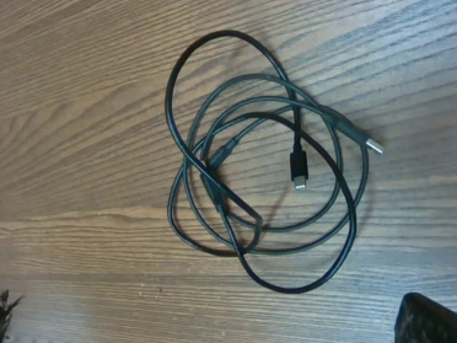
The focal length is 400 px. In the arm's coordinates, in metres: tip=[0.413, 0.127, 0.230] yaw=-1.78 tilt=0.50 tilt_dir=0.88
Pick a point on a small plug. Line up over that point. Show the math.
Small plug: pixel (299, 161)
Where the gripper would land: (341, 155)
Error right in the image ≈ -0.029 m
Error up in the image ≈ -0.005 m
Image right, in the arm's axes = (cos(yaw), sin(yaw)) = (cos(-1.78), sin(-1.78)) = (-0.208, -0.978)
Image up, in the arm's axes = (-sin(yaw), cos(yaw)) = (0.978, -0.208)
Move = error right · image right + error up · image up = -0.029 · (-0.208, -0.978) + (-0.005) · (0.978, -0.208) = (0.001, 0.029) m
New position = tip + move = (0.413, 0.127) + (0.001, 0.029) = (0.414, 0.156) m
Distance to move = √(0.001² + 0.029²) = 0.029 m
Lined up before the move (within 0.02 m)? 0.029 ≥ 0.02, so no
